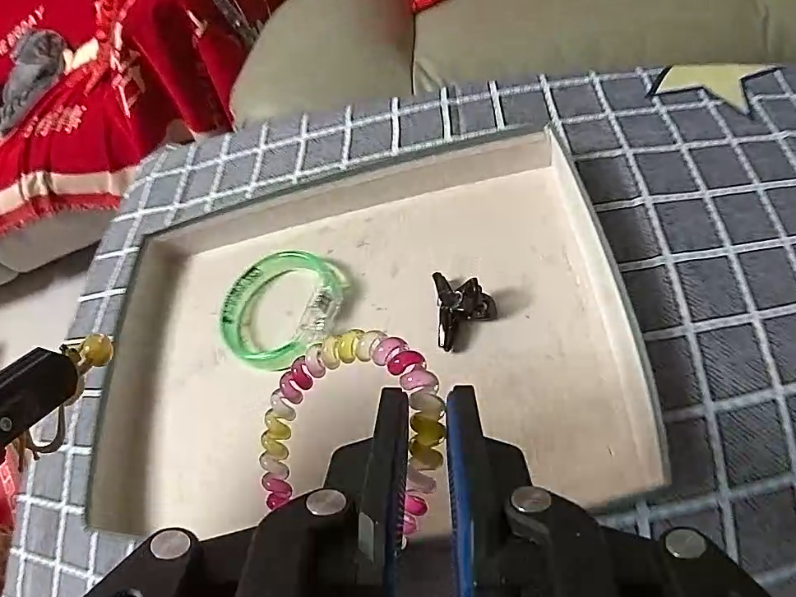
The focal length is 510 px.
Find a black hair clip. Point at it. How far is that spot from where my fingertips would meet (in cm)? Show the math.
Where the fingertips would meet: at (426, 416), depth ≈ 12.9 cm
Black hair clip: at (460, 303), depth ≈ 25.1 cm
Forward = object depth - fingertip depth = 25.1 - 12.9 = 12.2 cm
Right of the fingertips ≈ 1.8 cm
Down from the fingertips ≈ -2.3 cm
Total distance = √(forward² + right² + down²) = √(12.2² + 1.8² + (-2.3)²) = 12.5 cm
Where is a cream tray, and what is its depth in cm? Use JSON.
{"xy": [497, 210], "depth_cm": 29.6}
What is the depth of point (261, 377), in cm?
27.0
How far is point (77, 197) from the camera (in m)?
0.907
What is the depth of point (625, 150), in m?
0.301
